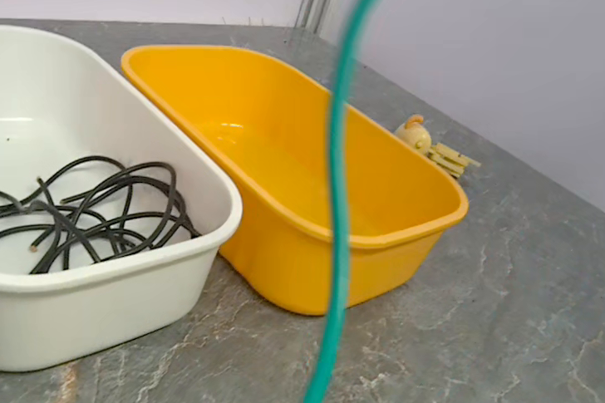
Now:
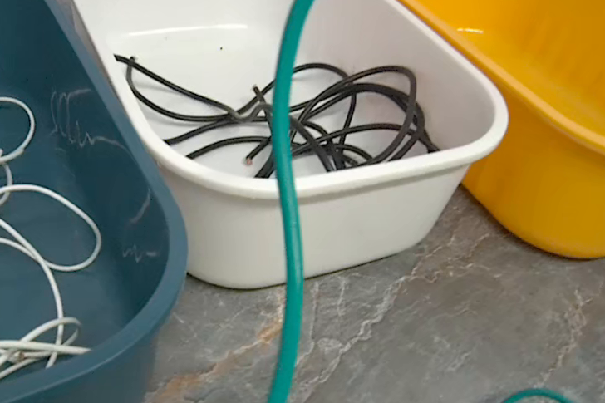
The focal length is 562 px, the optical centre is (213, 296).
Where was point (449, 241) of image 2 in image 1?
[215, 309]
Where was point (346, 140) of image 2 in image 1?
[125, 225]
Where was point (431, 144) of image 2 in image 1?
[192, 229]
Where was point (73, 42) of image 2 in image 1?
out of view
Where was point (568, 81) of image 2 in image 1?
[309, 168]
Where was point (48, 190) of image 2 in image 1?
out of view
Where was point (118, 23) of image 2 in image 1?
out of view
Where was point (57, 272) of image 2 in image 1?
out of view
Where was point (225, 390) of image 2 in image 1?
out of view
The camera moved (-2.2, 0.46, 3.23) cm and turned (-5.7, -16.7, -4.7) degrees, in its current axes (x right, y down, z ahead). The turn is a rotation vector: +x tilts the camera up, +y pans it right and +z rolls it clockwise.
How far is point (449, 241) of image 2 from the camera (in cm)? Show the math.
Same point in image 1: (215, 309)
Lens distortion: small
With the camera's turn undone = (215, 309) rotated by (5.7, 16.7, 4.7) degrees = (385, 259)
Disparity in x = 385 − 449 = -64 px
Pixels from centre = 385 − 213 = 172 px
Depth = (focal length × move right − pixels from centre × move ahead) ÷ disparity = (562 × (-2.2) − 172 × 3.23) ÷ (-64) = (-1236.4 − 555.56) ÷ (-64) = -1791.96 ÷ (-64) = 28.0 cm
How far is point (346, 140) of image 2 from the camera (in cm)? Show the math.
Same point in image 1: (125, 225)
Lens distortion: small, but non-square pixels can throw off triangulation
Depth ≈ 32.1 cm
